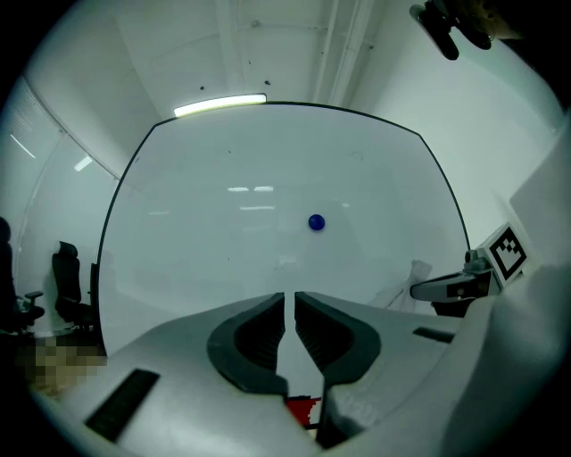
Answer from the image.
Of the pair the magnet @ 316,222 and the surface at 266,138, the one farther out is the surface at 266,138.
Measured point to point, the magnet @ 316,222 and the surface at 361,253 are 10cm apart.
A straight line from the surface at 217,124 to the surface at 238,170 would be 22cm long.
